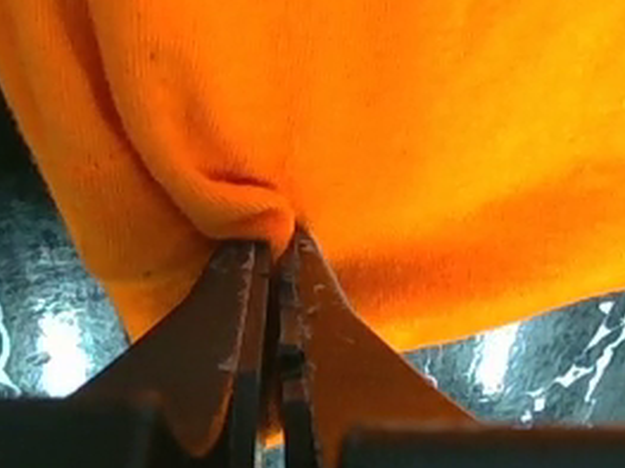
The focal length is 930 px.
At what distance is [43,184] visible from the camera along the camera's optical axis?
0.425 feet

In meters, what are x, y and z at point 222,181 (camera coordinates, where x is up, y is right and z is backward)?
(0.008, -0.013, -0.135)

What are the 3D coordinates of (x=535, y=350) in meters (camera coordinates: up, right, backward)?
(-0.026, 0.051, -0.218)

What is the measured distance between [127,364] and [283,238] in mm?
54

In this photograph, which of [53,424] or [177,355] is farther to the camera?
[177,355]

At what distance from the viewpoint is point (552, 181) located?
0.574 ft

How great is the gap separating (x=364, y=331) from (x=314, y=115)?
5.1 centimetres

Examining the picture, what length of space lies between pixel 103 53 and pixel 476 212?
0.258ft

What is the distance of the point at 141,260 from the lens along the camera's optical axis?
13.5 cm

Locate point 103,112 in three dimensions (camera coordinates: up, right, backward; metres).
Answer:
(0.016, -0.028, -0.123)

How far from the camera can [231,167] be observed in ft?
0.448

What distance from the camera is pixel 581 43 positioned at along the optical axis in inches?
6.36

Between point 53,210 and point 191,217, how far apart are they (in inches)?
0.78

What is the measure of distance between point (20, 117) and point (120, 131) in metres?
0.014

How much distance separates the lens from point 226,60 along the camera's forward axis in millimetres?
129

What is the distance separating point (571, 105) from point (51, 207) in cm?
9.3

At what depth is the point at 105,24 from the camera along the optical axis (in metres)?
0.116

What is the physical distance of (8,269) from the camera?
0.135 meters

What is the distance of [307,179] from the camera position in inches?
5.83
